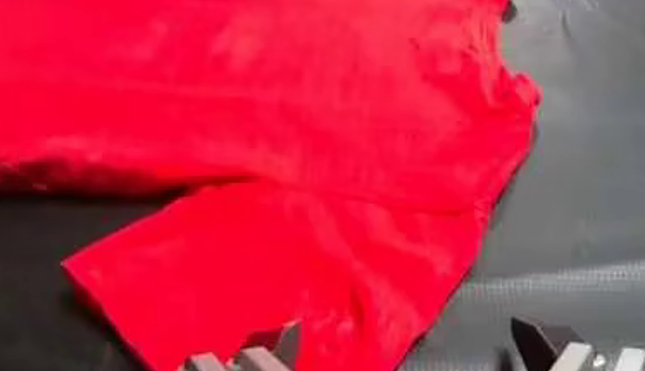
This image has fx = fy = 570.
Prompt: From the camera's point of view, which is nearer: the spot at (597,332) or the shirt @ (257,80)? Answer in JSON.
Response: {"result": "spot at (597,332)"}

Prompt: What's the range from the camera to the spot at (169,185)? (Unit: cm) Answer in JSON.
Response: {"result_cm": 33.5}

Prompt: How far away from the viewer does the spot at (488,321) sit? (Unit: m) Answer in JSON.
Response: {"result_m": 0.247}

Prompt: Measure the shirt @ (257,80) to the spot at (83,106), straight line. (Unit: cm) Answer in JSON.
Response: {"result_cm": 11.9}

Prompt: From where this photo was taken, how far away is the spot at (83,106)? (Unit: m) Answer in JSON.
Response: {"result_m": 0.406}

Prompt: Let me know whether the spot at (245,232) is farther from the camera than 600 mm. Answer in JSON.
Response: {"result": false}

